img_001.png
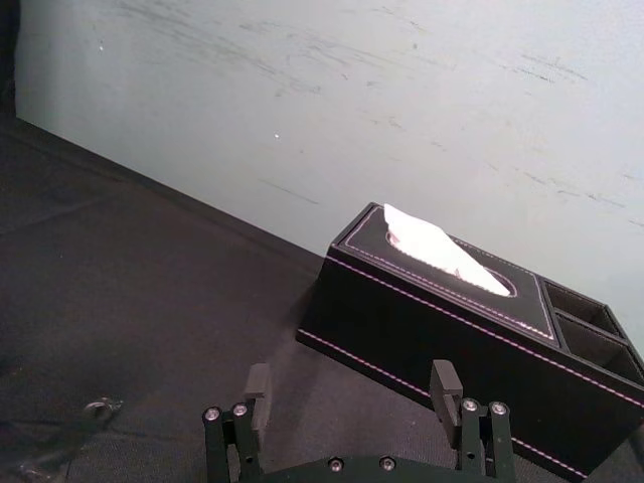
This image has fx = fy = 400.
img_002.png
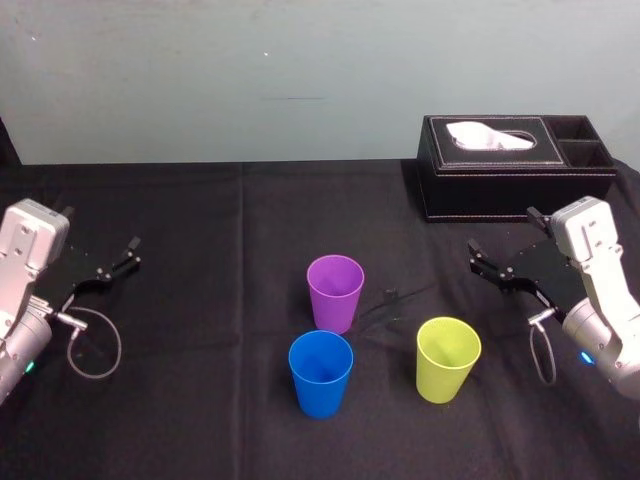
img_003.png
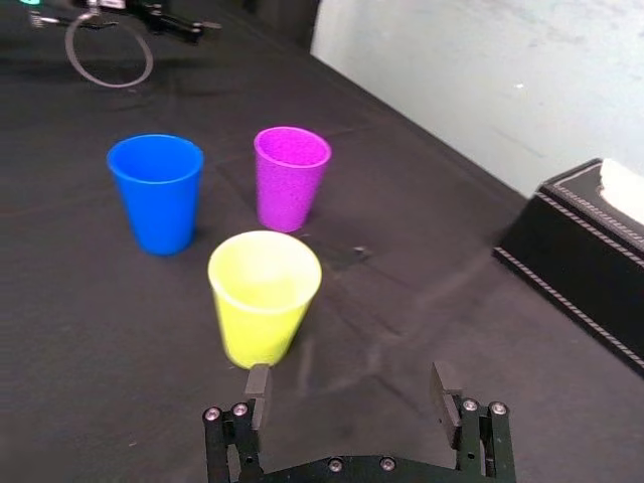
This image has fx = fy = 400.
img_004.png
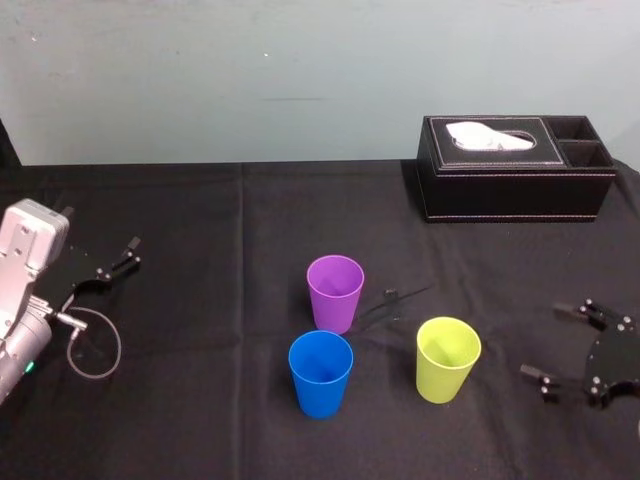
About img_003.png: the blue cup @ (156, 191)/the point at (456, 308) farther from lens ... the point at (456, 308)
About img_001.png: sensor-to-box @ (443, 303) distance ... 27 centimeters
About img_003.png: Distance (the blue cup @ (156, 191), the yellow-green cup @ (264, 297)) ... 10 centimeters
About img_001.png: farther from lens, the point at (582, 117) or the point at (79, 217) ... the point at (582, 117)
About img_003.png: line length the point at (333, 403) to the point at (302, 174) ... 18 centimeters
